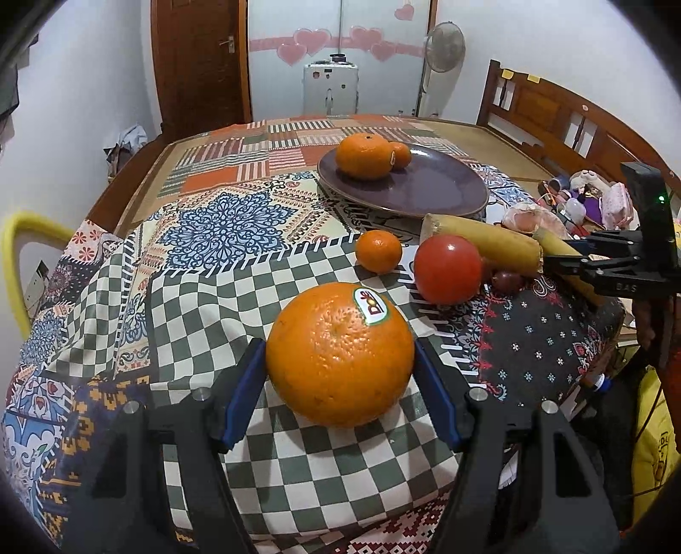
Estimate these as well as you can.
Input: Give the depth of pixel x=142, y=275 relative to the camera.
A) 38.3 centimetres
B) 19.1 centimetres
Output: B
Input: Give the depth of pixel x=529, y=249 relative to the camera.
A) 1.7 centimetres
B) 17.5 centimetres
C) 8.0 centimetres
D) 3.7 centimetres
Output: B
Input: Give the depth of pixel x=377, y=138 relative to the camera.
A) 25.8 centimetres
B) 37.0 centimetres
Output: A
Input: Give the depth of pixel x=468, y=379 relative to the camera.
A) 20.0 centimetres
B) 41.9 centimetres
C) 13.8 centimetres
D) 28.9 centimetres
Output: C
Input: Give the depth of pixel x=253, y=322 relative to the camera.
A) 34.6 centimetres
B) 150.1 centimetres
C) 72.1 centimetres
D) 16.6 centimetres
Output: D
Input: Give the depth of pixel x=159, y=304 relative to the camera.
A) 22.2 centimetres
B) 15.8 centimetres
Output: B
